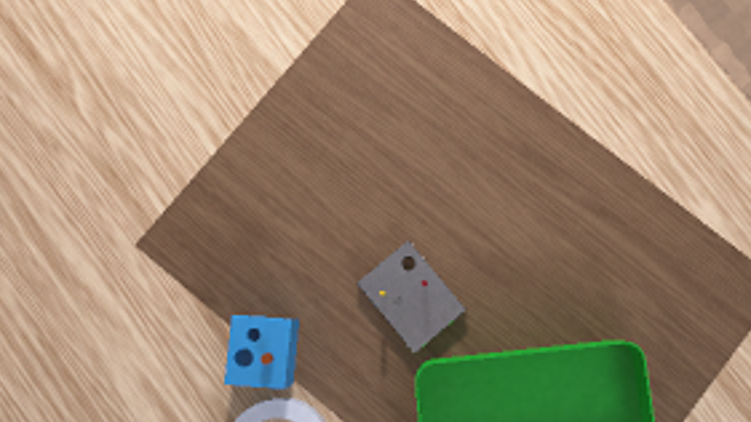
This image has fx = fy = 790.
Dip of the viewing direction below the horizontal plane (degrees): 81 degrees
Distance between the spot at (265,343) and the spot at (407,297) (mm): 154 mm
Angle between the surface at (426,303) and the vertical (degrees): 90 degrees
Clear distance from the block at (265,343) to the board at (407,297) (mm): 74 mm
